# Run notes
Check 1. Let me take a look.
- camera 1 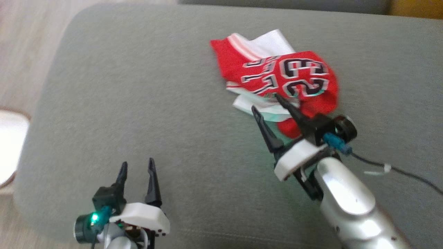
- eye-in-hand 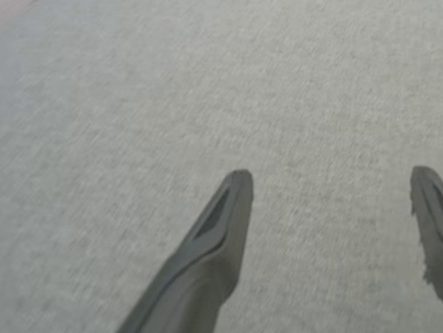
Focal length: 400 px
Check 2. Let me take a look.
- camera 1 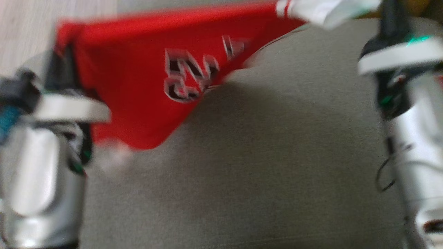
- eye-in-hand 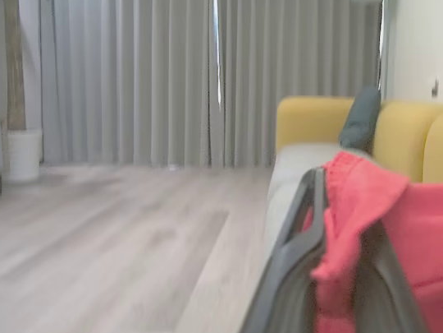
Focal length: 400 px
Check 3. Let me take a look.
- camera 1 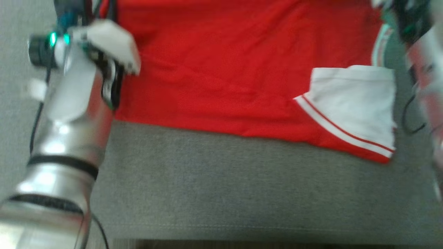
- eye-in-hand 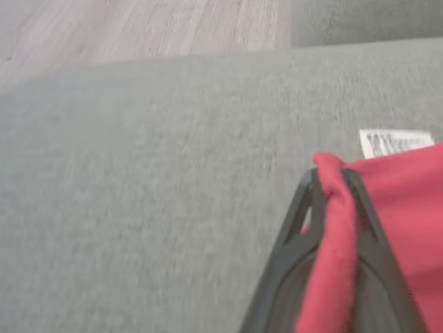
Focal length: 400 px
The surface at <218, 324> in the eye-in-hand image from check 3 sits 5.4 inches from the camera.
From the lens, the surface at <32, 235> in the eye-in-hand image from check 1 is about 7.1 inches away.
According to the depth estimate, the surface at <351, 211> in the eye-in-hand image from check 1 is 6.3 inches from the camera.
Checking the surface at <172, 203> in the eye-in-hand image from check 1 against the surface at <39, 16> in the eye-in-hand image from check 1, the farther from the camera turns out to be the surface at <39, 16> in the eye-in-hand image from check 1.
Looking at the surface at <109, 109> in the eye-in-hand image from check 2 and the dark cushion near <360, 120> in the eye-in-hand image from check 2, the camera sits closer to the dark cushion near <360, 120> in the eye-in-hand image from check 2.
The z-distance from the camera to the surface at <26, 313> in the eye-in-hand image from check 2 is 56.3 inches.
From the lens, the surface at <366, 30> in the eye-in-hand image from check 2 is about 135.7 inches away.
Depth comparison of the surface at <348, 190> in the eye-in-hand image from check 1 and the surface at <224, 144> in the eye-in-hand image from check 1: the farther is the surface at <224, 144> in the eye-in-hand image from check 1.
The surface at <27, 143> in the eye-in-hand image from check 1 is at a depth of 8.3 inches.
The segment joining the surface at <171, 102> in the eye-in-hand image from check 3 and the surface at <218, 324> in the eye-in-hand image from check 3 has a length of 5.0 inches.
